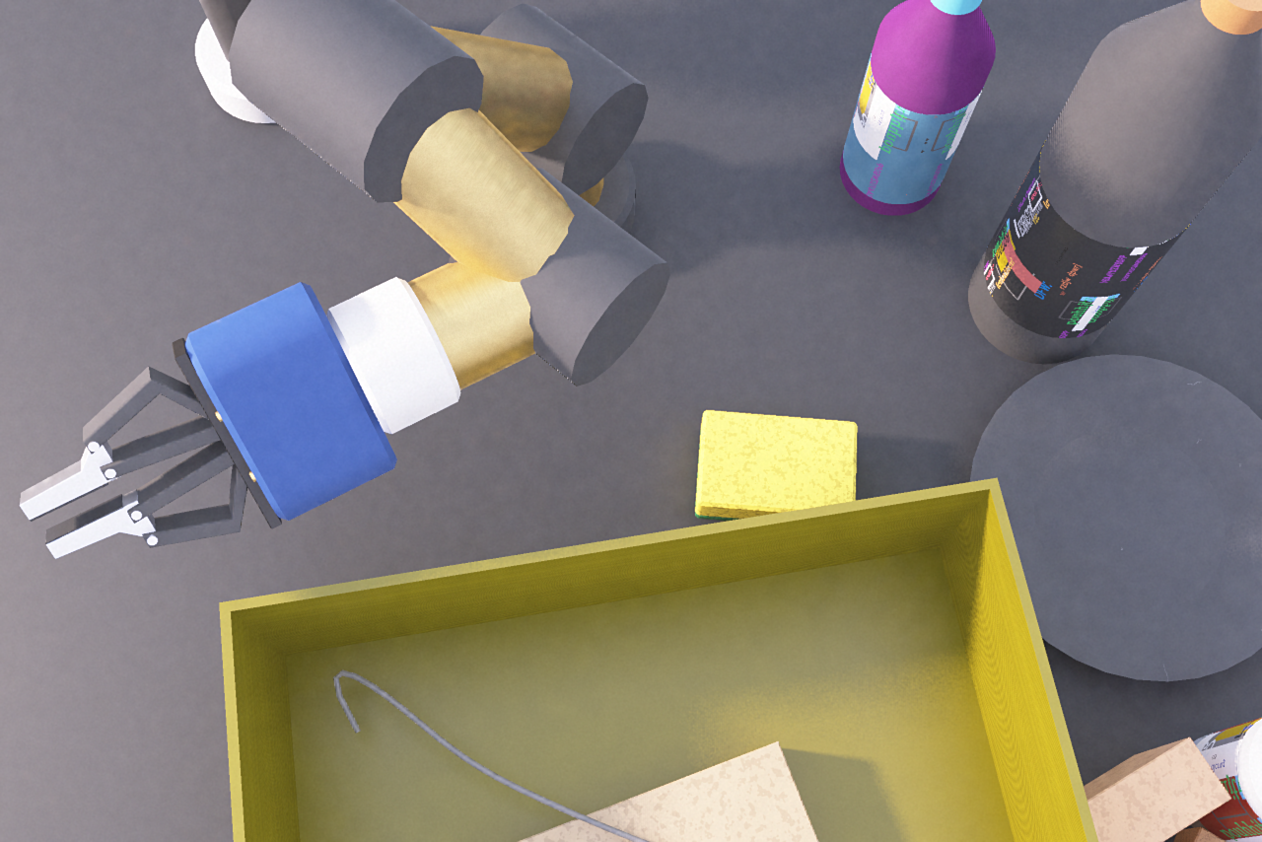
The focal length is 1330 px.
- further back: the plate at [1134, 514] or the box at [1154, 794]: The plate.
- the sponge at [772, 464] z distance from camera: 78.4 cm.
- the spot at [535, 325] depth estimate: 63.2 cm.
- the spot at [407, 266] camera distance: 86.1 cm.
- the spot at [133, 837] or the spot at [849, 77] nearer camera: The spot at [133, 837].
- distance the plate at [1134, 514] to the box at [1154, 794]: 19.1 cm.
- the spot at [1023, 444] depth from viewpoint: 80.9 cm.
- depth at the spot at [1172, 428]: 81.8 cm.
